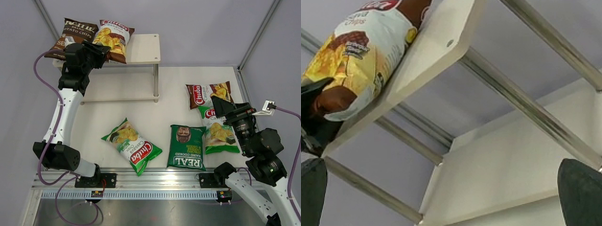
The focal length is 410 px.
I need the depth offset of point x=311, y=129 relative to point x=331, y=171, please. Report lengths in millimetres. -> -235 mm
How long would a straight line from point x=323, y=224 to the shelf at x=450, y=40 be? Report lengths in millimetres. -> 619 mm
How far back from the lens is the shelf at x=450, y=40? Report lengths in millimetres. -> 496 mm
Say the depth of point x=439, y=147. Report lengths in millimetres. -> 1186 mm
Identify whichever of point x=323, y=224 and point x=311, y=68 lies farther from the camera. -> Point x=323, y=224
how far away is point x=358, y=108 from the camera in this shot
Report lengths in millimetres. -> 573 mm
